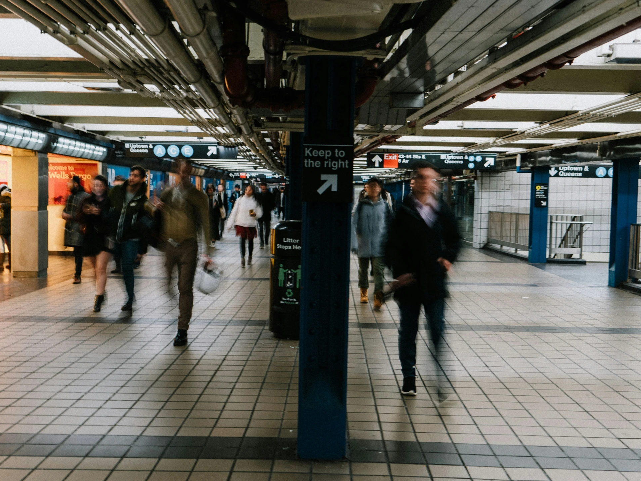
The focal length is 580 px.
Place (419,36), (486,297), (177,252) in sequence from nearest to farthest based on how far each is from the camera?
1. (419,36)
2. (177,252)
3. (486,297)

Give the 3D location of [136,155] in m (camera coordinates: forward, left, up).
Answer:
(12.52, 3.99, 1.84)

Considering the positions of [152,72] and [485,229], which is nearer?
[152,72]

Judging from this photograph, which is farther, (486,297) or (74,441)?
(486,297)

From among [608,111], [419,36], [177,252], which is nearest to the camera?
[419,36]

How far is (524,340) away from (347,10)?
4.85 meters

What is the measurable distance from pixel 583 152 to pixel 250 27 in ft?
31.9

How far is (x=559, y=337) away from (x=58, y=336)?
223 inches

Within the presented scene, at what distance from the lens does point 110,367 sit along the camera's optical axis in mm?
5195

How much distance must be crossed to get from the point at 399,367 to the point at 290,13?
350 centimetres

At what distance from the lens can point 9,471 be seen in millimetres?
3218

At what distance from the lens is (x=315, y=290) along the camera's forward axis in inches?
142

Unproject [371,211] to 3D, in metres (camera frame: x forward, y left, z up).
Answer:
(8.49, -0.74, 0.42)

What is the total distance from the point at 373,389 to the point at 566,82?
4.43 m

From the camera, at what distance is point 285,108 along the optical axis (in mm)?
5635

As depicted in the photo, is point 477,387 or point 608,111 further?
point 608,111

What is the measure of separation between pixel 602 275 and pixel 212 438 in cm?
1199

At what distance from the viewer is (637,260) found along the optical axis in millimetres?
11022

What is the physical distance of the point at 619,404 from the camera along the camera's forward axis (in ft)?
15.0

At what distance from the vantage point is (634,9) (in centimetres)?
290

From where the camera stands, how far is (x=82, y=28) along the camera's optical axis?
3.60m

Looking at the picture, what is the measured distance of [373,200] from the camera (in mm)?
8474

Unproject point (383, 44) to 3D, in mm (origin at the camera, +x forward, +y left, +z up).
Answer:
(3977, -433, 1341)
